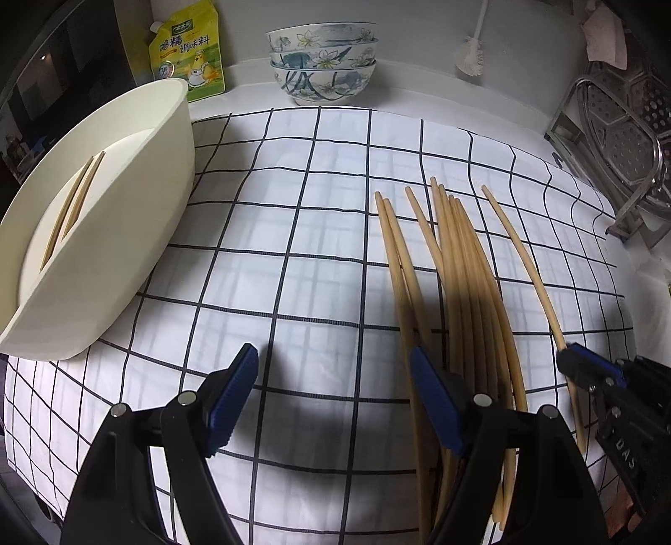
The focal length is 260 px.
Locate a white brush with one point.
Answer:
[471, 54]

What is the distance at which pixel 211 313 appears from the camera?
0.136m

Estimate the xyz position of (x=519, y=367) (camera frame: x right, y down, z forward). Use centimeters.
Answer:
(11.3, 5.3, 12.2)

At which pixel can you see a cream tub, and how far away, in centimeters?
(126, 260), 10.7 centimeters

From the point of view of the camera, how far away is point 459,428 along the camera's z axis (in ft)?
0.210

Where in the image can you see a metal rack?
(608, 146)

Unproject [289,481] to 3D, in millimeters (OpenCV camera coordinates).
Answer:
(-22, 99, 98)

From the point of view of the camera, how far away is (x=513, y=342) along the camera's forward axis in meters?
0.129

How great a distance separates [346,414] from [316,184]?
0.155 meters

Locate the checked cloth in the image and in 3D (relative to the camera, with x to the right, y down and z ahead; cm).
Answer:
[294, 209], at (-2.8, -5.0, 17.2)

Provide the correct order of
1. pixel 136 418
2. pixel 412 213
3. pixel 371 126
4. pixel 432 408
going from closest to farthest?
pixel 136 418 < pixel 432 408 < pixel 412 213 < pixel 371 126

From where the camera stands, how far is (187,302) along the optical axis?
5.43 inches

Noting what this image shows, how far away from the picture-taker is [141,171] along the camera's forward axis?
0.093 meters

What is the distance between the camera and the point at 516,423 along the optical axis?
61 millimetres

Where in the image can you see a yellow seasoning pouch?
[188,54]

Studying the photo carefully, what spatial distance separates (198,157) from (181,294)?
0.476ft

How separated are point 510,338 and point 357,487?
123 mm

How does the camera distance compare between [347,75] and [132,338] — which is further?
[347,75]

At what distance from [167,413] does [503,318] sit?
0.177 metres

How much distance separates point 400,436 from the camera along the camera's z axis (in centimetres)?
11.1

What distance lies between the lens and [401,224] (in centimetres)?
16.9

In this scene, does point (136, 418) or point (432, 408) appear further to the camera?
point (432, 408)
